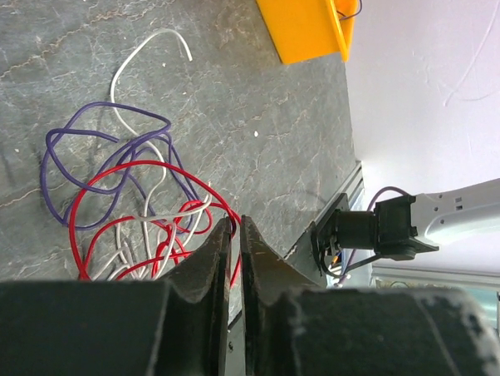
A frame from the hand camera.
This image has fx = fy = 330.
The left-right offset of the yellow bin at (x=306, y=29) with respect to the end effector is 8 cm right.
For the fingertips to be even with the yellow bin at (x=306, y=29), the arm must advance 27 cm.
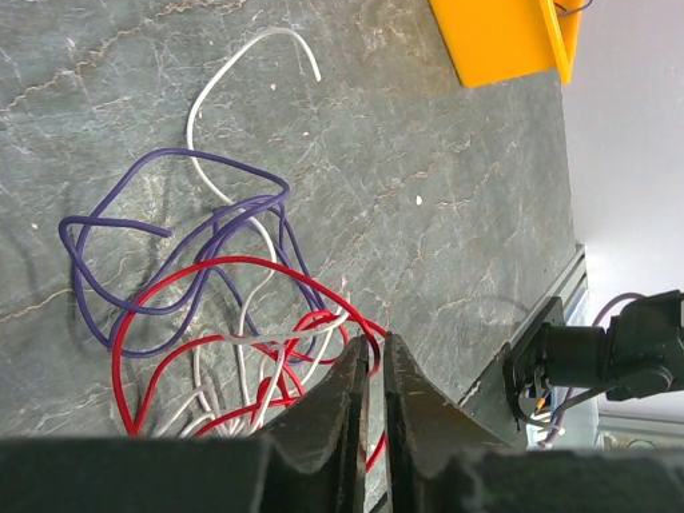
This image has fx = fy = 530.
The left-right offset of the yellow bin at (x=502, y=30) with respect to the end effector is 8 cm right.
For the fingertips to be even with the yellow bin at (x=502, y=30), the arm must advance 27 cm.
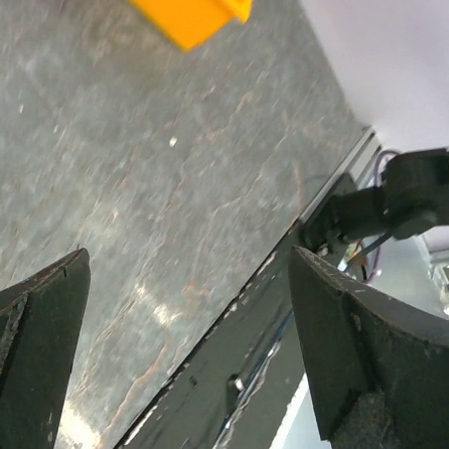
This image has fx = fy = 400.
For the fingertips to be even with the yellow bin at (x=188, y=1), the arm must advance 29 cm.
